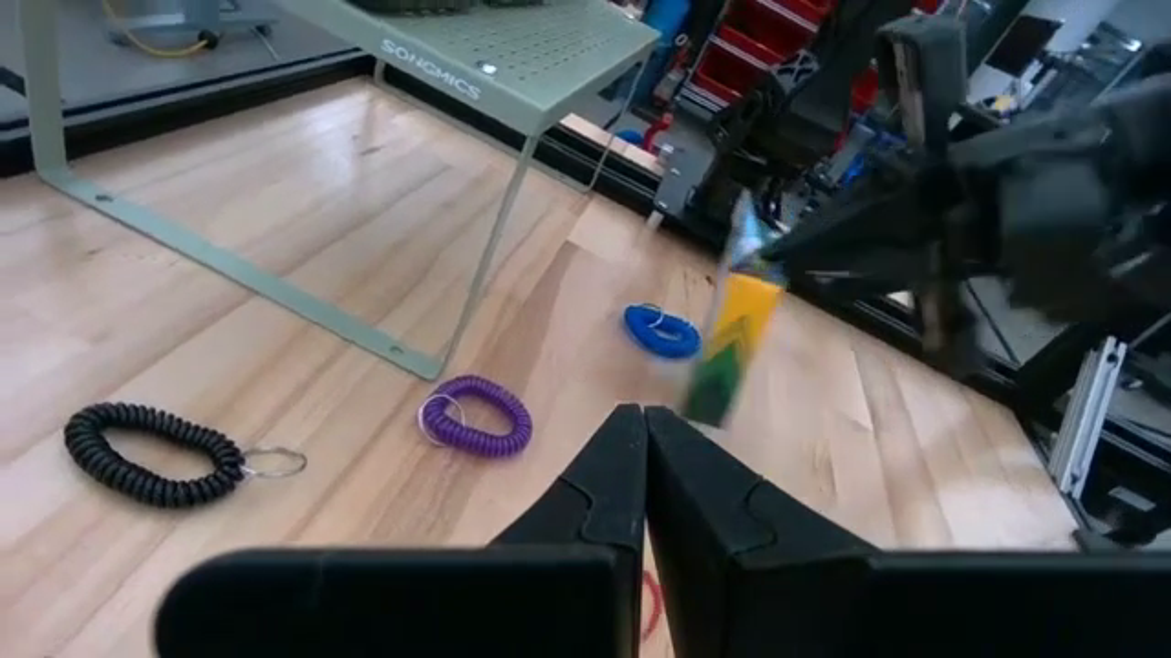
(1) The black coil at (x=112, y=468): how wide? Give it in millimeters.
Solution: 35 millimeters.
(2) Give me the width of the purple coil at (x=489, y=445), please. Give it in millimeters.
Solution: 53 millimeters.
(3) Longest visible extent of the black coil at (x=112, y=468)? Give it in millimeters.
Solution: 61 millimeters.
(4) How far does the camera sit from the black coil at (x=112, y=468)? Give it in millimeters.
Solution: 204 millimeters.
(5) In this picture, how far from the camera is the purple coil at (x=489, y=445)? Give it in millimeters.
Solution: 283 millimeters.
